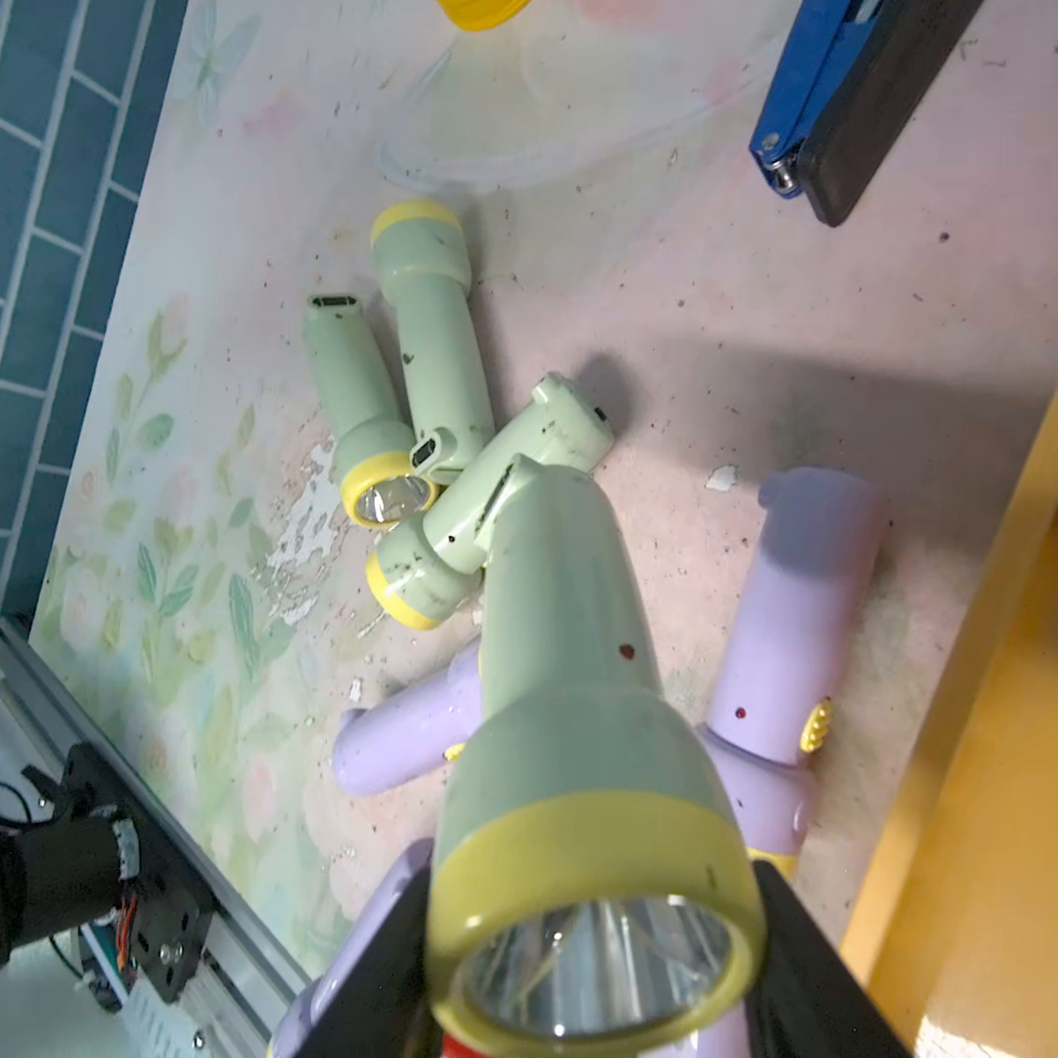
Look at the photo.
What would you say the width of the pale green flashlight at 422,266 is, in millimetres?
Approx. 35 millimetres.
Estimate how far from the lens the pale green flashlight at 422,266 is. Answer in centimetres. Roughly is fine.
Approx. 28 centimetres.
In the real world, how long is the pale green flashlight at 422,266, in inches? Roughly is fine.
Approx. 5 inches.
